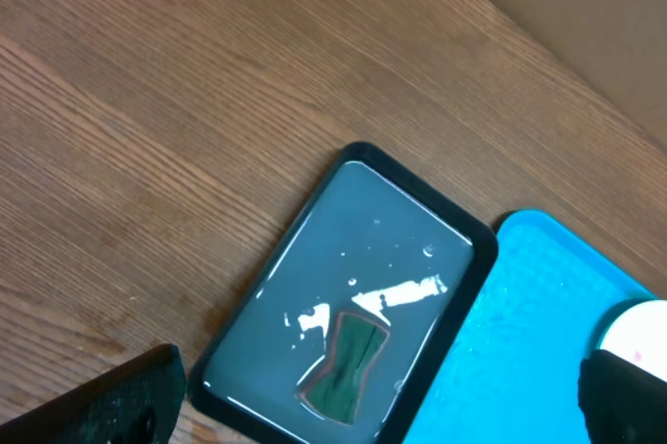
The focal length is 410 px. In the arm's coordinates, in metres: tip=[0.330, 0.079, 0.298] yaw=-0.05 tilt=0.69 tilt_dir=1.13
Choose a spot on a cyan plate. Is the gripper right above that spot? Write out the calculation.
Cyan plate: at (500, 404)
Going straight down, the gripper lands at: (282, 311)
Error right in the image ≈ 0.227 m
Error up in the image ≈ -0.095 m
Image right, in the arm's axes = (cos(yaw), sin(yaw)) = (cos(-0.05), sin(-0.05)) = (0.999, -0.050)
Image up, in the arm's axes = (-sin(yaw), cos(yaw)) = (0.050, 0.999)
Move = error right * image right + error up * image up = 0.227 * (0.999, -0.050) + (-0.095) * (0.050, 0.999) = (0.222, -0.106) m
Goal = tip + move = (0.330, 0.079) + (0.222, -0.106) = (0.552, -0.027) m
Length of the move = sqrt(0.222^2 + (-0.106)^2) = 0.246 m
Lined up (within 0.02 m)? 0.246 >= 0.02, so no
